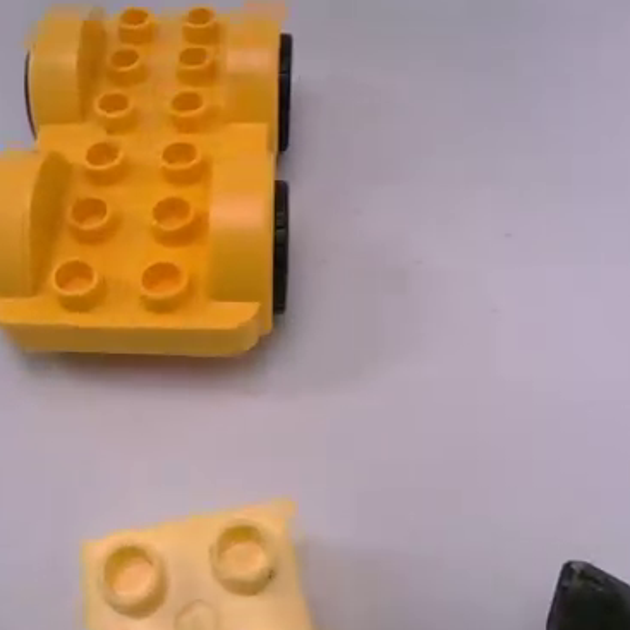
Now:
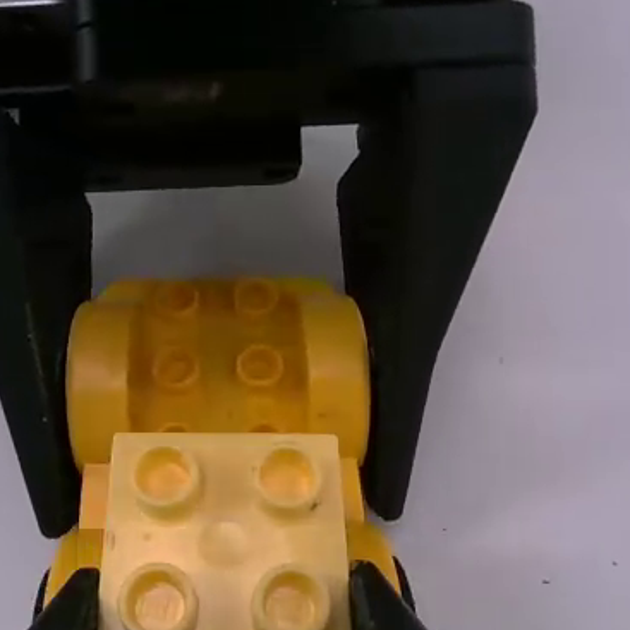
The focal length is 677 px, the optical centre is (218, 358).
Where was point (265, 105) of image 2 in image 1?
out of view
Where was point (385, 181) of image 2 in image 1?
moved
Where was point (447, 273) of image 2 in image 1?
out of view
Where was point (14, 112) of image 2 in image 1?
out of view
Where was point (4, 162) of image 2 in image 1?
out of view
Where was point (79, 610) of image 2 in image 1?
on the gripper
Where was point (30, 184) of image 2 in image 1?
out of view
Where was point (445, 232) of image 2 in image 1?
out of view
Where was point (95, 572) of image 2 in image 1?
on the gripper
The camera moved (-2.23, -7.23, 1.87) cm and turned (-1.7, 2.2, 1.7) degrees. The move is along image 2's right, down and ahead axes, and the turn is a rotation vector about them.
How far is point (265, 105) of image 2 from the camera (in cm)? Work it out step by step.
Same point in image 1: out of view, so can't triangulate
Depth by eye: about 10.8 cm
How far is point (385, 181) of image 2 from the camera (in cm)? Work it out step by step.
Same point in image 1: it moved, so can't triangulate
Depth by eye: about 10.6 cm
